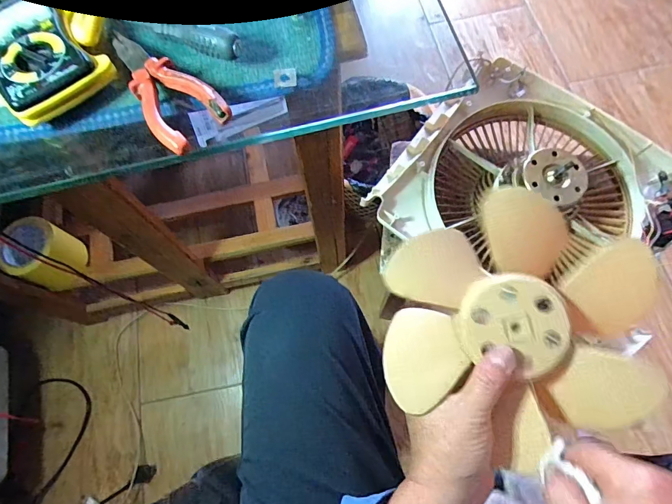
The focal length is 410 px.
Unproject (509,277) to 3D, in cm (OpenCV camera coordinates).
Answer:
(14.8, 2.1, 35.4)

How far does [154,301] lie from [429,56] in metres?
0.966

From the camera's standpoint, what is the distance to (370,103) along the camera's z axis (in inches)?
35.25

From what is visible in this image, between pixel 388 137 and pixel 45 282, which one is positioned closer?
pixel 45 282

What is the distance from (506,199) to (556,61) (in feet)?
3.495

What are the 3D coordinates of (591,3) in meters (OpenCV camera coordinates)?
(0.762, -0.743, 1.248)

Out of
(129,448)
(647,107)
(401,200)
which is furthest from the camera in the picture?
(647,107)

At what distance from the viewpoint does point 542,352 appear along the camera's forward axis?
1.141 ft

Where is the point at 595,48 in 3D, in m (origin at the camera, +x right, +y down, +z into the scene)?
(0.737, -0.581, 1.190)

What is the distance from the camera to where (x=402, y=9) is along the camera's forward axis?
122.4cm

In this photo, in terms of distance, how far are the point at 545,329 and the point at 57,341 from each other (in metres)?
0.999

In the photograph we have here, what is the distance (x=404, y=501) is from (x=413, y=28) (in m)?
1.219

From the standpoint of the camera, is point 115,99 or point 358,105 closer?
point 115,99

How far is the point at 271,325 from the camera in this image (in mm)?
399

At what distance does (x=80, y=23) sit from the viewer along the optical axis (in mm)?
311

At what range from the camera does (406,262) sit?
373 mm

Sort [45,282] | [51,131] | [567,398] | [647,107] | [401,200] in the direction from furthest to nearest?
[647,107] → [45,282] → [401,200] → [567,398] → [51,131]

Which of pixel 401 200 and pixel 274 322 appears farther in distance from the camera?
pixel 401 200

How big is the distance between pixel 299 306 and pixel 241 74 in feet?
0.696

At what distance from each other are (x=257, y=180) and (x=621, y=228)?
635 mm

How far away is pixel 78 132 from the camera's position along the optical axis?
0.310 meters

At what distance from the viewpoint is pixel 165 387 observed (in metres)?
0.888

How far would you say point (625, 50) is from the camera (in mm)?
1185
